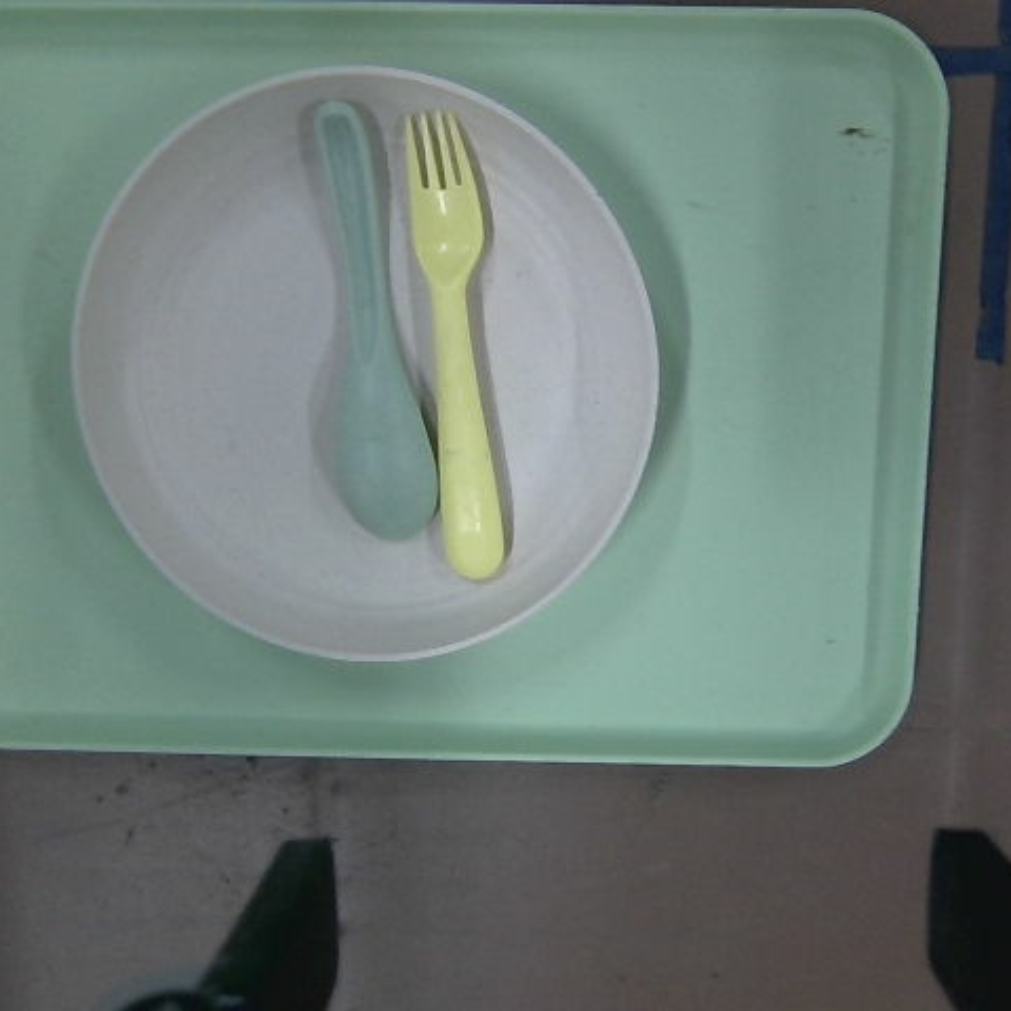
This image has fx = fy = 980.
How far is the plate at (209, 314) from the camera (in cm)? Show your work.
True size ≈ 20.4 cm
Opposite edges: (366, 68), (366, 658)
Size in the image = 658 - 68 = 590 px
Depth = focal length * true size / size in the image = 980 * 20.4 / 590 = 33.9 cm
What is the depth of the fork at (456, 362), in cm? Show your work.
True size ≈ 16.1 cm
Opposite edges: (439, 113), (472, 577)
Size in the image = sqrt((472 - 439)^2 + (577 - 113)^2) = 465 px
Depth = focal length * true size / size in the image = 980 * 16.1 / 465 = 33.9 cm
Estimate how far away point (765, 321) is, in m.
0.352
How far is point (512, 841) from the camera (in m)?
0.381
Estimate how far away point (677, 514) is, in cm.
36.2
